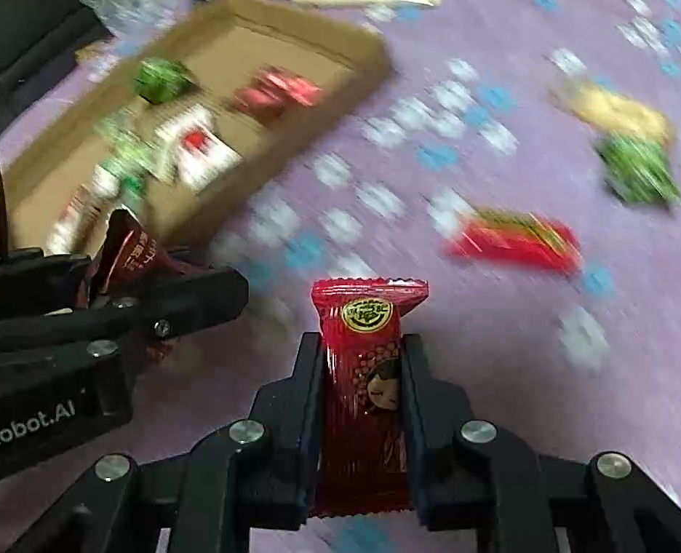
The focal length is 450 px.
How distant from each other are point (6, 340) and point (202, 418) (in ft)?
0.435

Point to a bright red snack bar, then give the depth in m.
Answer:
(367, 394), 0.110 m

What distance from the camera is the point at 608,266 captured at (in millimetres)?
199

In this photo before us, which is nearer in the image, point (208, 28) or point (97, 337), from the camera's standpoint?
point (97, 337)

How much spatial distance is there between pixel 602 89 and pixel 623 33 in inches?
4.64

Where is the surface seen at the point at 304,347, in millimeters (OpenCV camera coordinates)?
(-9, 18, 114)

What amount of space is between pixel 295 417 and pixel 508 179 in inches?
7.91

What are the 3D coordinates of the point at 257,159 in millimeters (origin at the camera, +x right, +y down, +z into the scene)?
(-46, -63, 237)

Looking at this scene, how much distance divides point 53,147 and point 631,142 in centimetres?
42.7

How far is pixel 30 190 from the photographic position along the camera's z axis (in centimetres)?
31.7

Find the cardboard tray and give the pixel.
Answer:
[359, 59]

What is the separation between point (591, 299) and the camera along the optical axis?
0.193 meters

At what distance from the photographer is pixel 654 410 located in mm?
158

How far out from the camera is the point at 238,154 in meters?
0.268

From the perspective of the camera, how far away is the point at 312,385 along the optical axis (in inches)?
3.91

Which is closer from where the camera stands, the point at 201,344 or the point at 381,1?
the point at 201,344

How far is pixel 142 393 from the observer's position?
0.207 m

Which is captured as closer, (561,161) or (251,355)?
(251,355)

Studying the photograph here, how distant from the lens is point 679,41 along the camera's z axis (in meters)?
0.279
